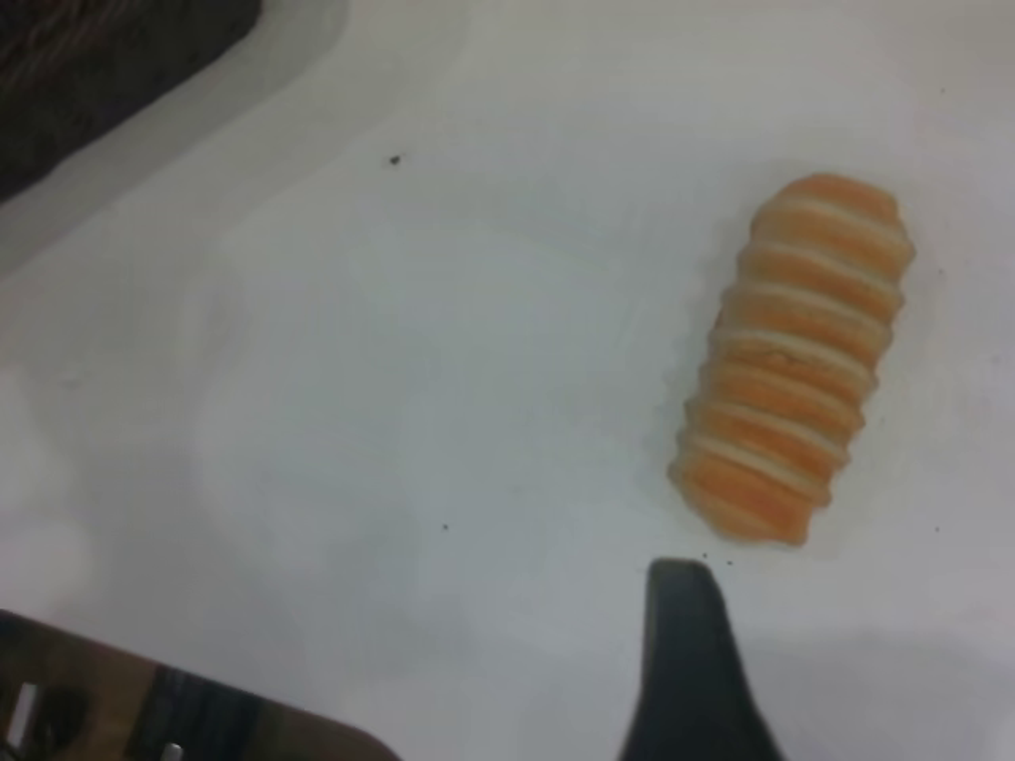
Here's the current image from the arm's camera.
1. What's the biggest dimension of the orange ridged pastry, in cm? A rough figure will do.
15 cm.
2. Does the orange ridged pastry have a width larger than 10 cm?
No.
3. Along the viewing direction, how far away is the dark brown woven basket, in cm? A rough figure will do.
45 cm.
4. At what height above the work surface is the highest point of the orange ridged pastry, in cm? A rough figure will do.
5 cm.
